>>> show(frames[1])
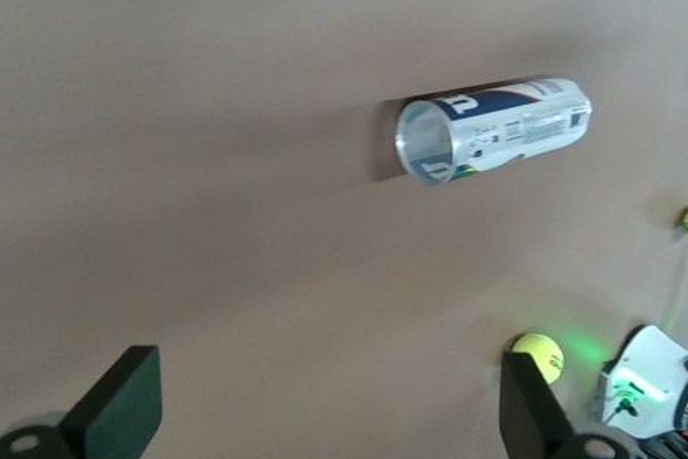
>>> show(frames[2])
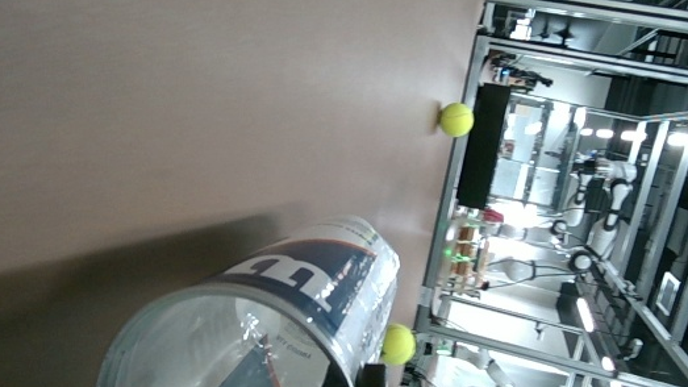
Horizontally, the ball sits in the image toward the right.
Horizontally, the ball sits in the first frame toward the right.
